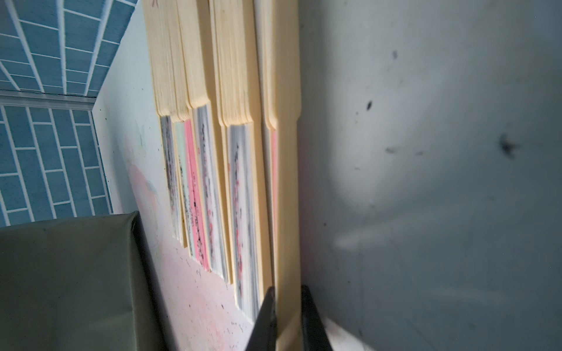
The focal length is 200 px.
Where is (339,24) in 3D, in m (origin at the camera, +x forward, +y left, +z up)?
(0.066, -0.019, 0.049)

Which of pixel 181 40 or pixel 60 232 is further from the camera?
pixel 60 232

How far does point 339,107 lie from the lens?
0.231 ft

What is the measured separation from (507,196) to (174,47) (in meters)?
0.177

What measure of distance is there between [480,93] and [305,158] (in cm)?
5.4

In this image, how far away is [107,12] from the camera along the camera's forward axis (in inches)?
10.29

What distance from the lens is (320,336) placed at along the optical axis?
0.213 ft

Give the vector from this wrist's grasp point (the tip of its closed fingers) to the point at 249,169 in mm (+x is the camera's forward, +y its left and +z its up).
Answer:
(5, 17, 56)

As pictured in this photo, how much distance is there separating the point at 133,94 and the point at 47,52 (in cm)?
26.3

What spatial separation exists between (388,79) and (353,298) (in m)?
0.074

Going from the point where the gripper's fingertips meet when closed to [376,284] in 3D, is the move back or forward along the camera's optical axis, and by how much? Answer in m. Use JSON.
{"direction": "back", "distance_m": 0.024}

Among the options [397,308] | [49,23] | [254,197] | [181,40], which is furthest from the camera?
[49,23]

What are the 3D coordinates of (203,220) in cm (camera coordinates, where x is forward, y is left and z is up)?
(14.5, 5.8, -2.7)

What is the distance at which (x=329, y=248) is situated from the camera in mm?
82

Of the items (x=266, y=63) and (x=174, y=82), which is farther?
(x=174, y=82)

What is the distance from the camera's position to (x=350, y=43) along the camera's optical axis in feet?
0.212

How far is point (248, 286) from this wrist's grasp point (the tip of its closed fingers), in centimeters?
3.0

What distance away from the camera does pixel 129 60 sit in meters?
0.249

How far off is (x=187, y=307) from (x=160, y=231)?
0.321ft

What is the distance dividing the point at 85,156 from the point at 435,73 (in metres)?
0.891

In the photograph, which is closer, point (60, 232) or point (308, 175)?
point (308, 175)

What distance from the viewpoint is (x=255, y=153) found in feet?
0.318

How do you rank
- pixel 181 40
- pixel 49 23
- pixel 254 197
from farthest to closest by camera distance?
pixel 49 23, pixel 181 40, pixel 254 197

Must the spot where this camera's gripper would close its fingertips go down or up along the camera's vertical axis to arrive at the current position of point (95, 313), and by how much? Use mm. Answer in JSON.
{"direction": "down", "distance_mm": 137}

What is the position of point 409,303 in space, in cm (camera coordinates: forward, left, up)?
(6.5, -4.2, -3.8)

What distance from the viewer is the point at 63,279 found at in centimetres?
28.8

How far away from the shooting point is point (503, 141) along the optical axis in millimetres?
46
